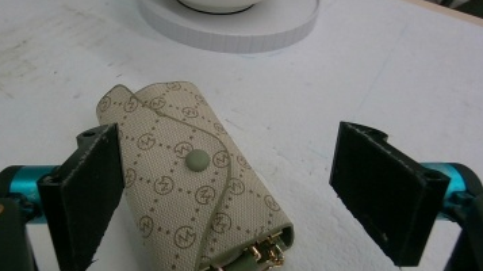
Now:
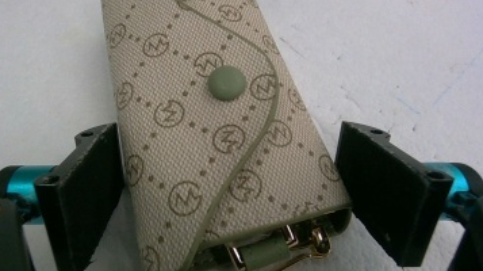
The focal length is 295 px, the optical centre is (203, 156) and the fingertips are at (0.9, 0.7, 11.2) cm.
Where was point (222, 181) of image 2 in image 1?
[206, 222]
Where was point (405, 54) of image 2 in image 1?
[311, 119]
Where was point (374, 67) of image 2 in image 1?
[292, 131]
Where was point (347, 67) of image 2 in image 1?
[274, 133]
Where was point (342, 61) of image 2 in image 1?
[271, 130]
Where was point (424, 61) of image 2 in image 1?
[324, 122]
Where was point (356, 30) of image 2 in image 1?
[276, 107]
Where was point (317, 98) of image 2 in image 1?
[258, 158]
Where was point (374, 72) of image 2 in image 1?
[293, 134]
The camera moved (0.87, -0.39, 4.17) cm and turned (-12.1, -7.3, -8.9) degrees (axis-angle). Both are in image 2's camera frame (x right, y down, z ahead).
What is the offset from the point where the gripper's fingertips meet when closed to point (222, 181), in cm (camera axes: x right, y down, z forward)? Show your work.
Match in image 1: (206, 222)
Lens distortion: small
Corrected for the turn = (206, 222) rotated by (12.1, 7.3, 8.9) degrees = (238, 162)
Shift in y = 162 − 181 = -19 px
Pixels from centre = 162 − 156 = 6 px
Depth = (focal length × move down − pixels from centre × move ahead) ÷ shift = (295 × (-0.39) − 6 × 4.17) ÷ (-19) = (-115.05 − 25.02) ÷ (-19) = -140.07 ÷ (-19) = 7.4 cm
Right of the camera = (x − centre x) × depth ÷ focal length = (222 − 203) × 7.4 ÷ 295 = 0.5 cm
Down from the camera = (y − centre y) × depth ÷ focal length = (181 − 156) × 7.4 ÷ 295 = 0.6 cm
Offset = (right, down, depth) − fingertips = (0.5, 0.6, 7.4) − (0.9, 0.7, 11.2) = (-0.4, -0.1, -3.8) cm
Between the fingers? maybe
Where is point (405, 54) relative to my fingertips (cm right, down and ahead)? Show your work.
Match in image 1: (311, 119)
Lens distortion: small
Corrected for the turn = (311, 119) rotated by (12.1, 7.3, 8.9) degrees = (372, 71)
Shift in x = 372 − 405 = -33 px
Pixels from centre = 372 − 203 = 169 px
Depth = (focal length × move right − pixels from centre × move ahead) ÷ shift = (295 × 0.87 − 169 × 4.17) ÷ (-33) = (256.65 − 704.73) ÷ (-33) = -448.08 ÷ (-33) = 13.6 cm
Right of the camera = (x − centre x) × depth ÷ focal length = (405 − 203) × 13.6 ÷ 295 = 9.3 cm
Down from the camera = (y − centre y) × depth ÷ focal length = (54 − 156) × 13.6 ÷ 295 = -4.7 cm
Offset = (right, down, depth) − fingertips = (9.3, -4.7, 13.6) − (0.9, 0.7, 11.2) = (8.4, -5.4, 2.4) cm
Between the fingers? no
